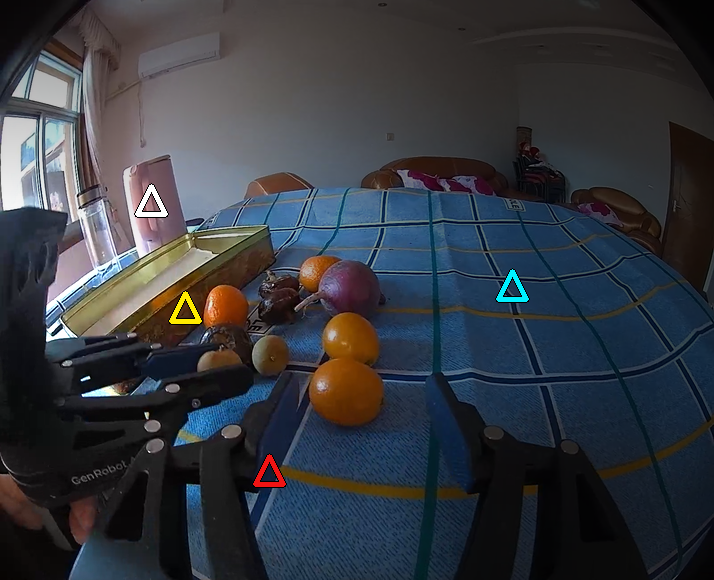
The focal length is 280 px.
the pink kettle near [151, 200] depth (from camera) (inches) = 16.2
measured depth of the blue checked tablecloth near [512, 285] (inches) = 10.4
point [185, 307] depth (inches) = 8.9
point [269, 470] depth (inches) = 2.8
